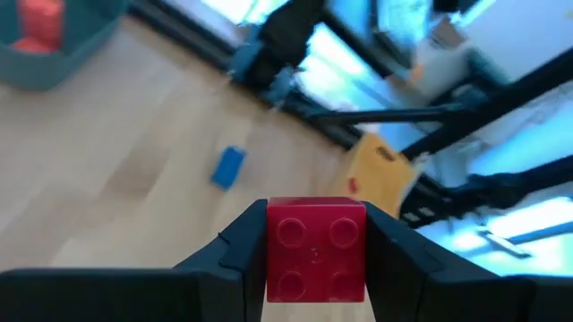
Depth comparison between the spot at (x=84, y=249) and the red square brick at pixel (x=315, y=248): which is farther?
Answer: The spot at (x=84, y=249).
What's nearer the camera in this picture, the spot at (x=21, y=240) or the spot at (x=22, y=100)?
Answer: The spot at (x=21, y=240).
What is the range offset of the spot at (x=243, y=140) behind the spot at (x=148, y=139) (centimetres)? Roughly is fine. Write numbers in words.
Answer: Ten centimetres.
Give me the range from the camera to the spot at (x=38, y=87). Use centimetres. Roughly is fine. Write numbers in words.
Answer: Thirty-five centimetres.
Depth reading at the spot at (x=282, y=239) (centimetres)? Roughly is fine. Write numbers in words.
Answer: Nine centimetres.
